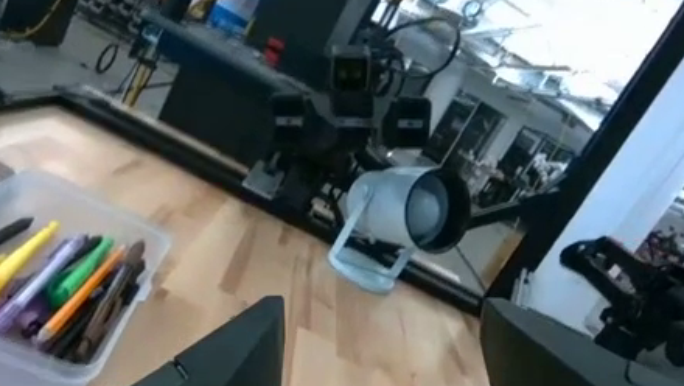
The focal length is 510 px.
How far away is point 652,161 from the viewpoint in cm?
274.7

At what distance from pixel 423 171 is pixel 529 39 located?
12.110 ft

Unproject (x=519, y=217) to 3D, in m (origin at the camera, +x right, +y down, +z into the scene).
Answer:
(0.267, 0.037, 0.756)

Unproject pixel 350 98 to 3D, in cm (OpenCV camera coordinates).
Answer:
(1.0, -10.7, 58.8)

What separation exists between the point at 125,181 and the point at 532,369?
0.512 m

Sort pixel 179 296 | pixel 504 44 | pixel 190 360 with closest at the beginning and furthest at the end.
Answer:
pixel 190 360 → pixel 179 296 → pixel 504 44

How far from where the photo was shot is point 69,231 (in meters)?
0.395

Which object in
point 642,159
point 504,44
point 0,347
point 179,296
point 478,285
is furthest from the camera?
point 504,44

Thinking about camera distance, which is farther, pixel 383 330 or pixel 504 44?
pixel 504 44

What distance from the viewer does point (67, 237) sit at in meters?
0.387

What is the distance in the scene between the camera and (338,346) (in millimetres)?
458

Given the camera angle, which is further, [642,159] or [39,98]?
[642,159]

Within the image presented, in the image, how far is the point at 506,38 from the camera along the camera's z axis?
3930mm

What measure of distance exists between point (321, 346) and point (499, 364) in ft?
1.213

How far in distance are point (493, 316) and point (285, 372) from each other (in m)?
0.323

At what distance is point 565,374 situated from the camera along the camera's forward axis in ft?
0.236

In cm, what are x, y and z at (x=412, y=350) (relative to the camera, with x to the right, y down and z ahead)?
(7.5, 16.7, 52.1)

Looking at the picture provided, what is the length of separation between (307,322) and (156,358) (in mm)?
161

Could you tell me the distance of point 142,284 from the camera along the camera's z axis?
0.388 m

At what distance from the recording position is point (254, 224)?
23.41 inches

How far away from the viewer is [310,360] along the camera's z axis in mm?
419

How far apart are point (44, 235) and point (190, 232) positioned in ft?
0.511

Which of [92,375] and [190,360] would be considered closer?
[190,360]
